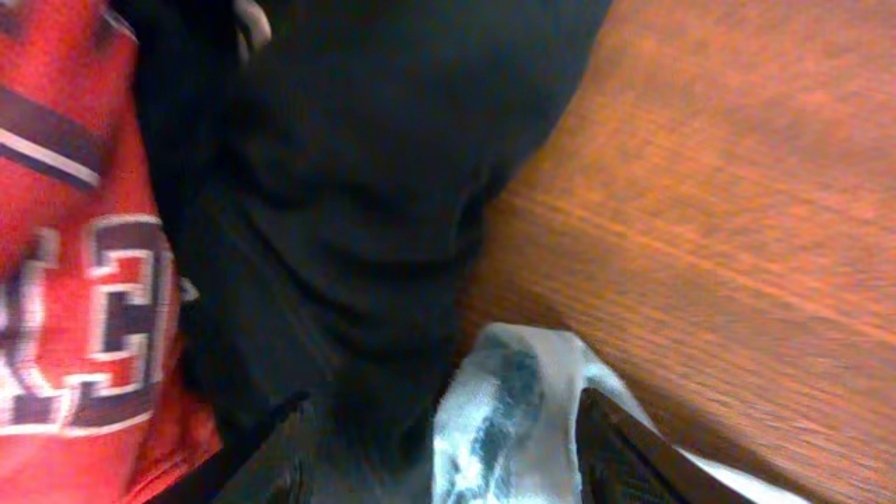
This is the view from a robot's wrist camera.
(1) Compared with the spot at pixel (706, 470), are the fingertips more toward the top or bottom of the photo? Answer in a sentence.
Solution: The fingertips are closer to the top edge than the spot at pixel (706, 470).
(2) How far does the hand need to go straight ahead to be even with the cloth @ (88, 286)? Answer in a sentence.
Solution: The gripper's remaining advance to be level with the cloth @ (88, 286) is 10 millimetres.
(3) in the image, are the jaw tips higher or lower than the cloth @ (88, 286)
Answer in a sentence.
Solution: In the image, the jaw tips appear lower than the cloth @ (88, 286).
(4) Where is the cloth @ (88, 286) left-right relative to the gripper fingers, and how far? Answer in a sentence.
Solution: The lateral offset of the cloth @ (88, 286) from the gripper fingertips is 74 millimetres to the left.
